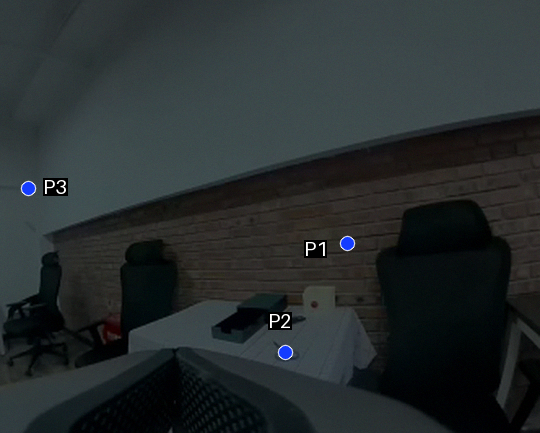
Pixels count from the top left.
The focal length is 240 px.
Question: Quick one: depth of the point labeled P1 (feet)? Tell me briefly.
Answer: The camera is 3.8 feet from the point labeled P1.

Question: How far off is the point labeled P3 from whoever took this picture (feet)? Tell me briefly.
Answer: 7.5 feet from the camera.

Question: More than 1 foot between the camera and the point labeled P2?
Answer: yes

